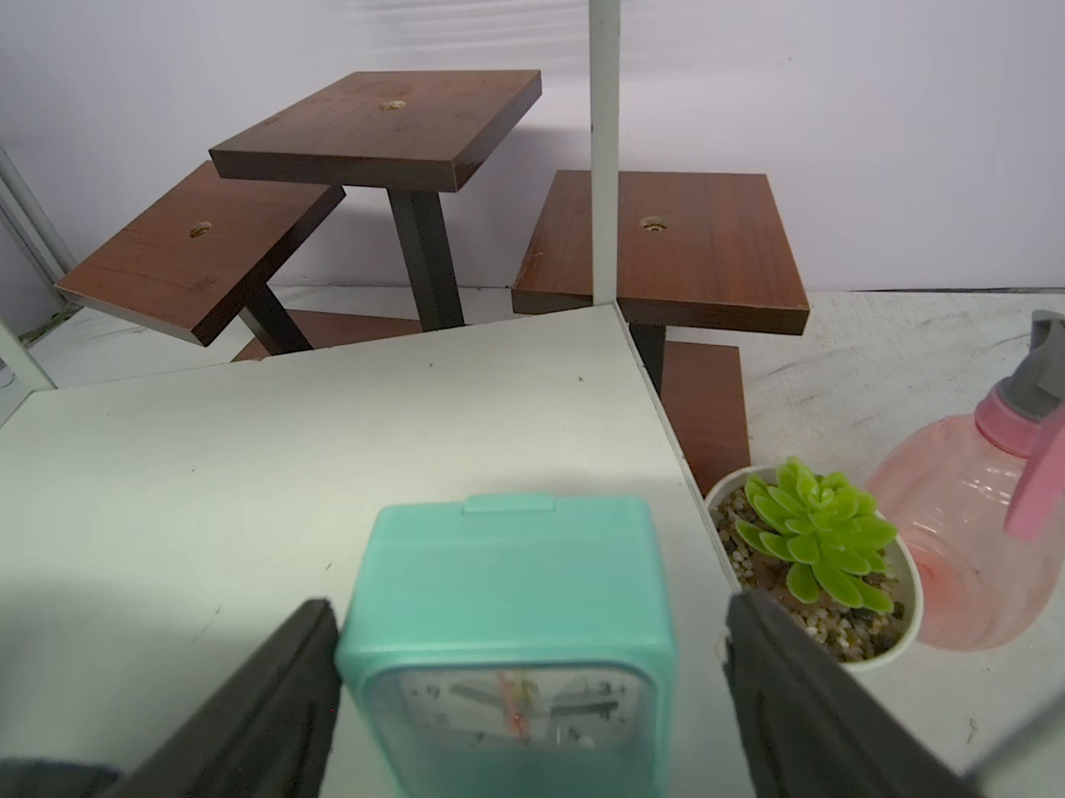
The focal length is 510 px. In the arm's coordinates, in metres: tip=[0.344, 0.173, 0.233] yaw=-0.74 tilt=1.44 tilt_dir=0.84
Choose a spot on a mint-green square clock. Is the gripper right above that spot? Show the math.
Mint-green square clock: pixel (504, 659)
Where the gripper would land: (532, 622)
Offset right in the picture ≈ -0.005 m
Offset up in the picture ≈ -0.008 m
Picture right, in the arm's axes = (cos(yaw), sin(yaw)) = (cos(-0.74), sin(-0.74)) = (0.738, -0.674)
Picture up, in the arm's axes = (-sin(yaw), cos(yaw)) = (0.674, 0.738)
Move = offset right * picture right + offset up * picture up = -0.005 * (0.738, -0.674) + (-0.008) * (0.674, 0.738) = (-0.009, -0.003) m
Goal = tip + move = (0.344, 0.173) + (-0.009, -0.003) = (0.335, 0.170) m
Length of the move = sqrt((-0.009)^2 + (-0.003)^2) = 0.009 m
Lined up (within 0.02 m)? 0.009 < 0.02, so yes
